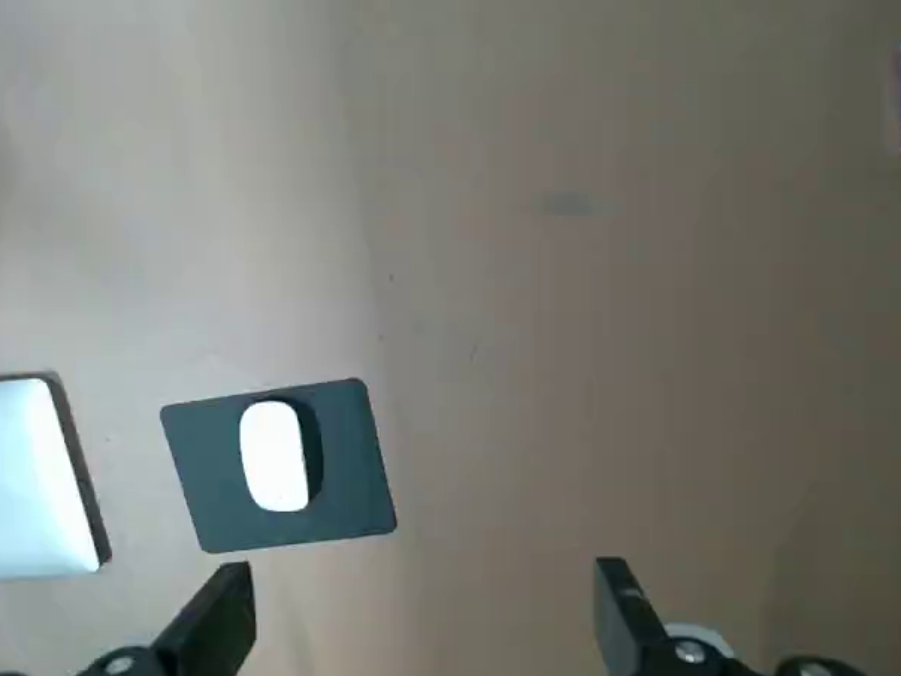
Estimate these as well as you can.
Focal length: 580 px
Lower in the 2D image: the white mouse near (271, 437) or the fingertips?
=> The fingertips.
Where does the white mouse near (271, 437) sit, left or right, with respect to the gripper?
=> Left.
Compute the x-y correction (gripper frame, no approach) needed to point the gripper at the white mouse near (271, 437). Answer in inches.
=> Left: 6.7 inches, down: 2.4 inches.
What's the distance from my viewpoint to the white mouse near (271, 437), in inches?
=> 21.3 inches.
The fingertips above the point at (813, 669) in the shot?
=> Yes.
